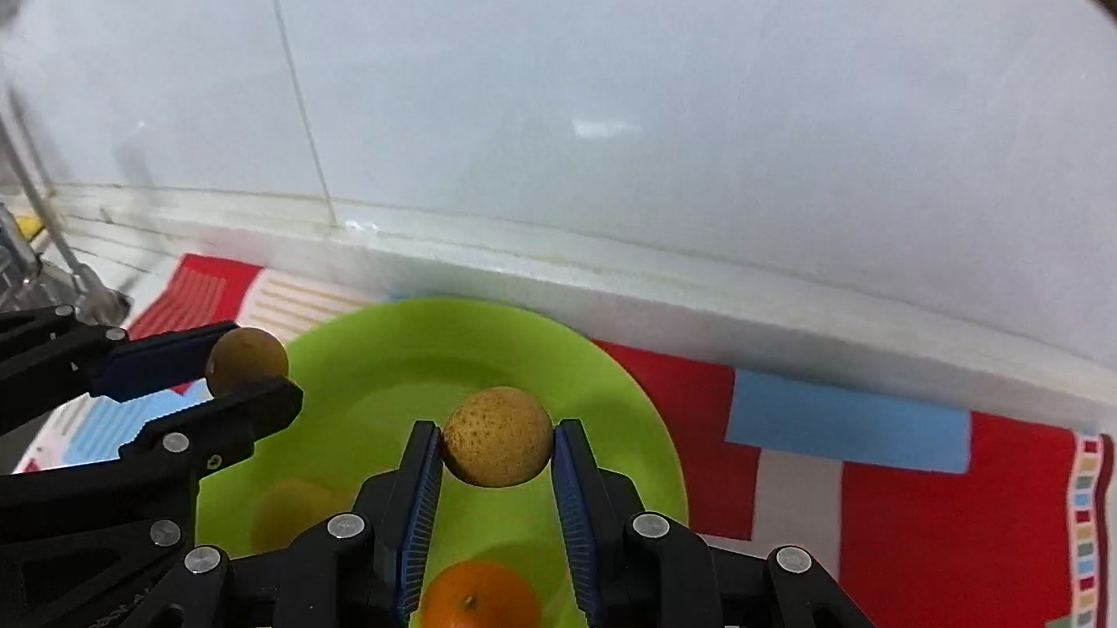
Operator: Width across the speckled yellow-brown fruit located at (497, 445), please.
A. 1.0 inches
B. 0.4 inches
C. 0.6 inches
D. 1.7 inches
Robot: A
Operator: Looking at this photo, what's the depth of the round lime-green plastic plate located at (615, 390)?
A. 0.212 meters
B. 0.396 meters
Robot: A
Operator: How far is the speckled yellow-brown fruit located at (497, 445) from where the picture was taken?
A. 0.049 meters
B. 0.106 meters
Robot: B
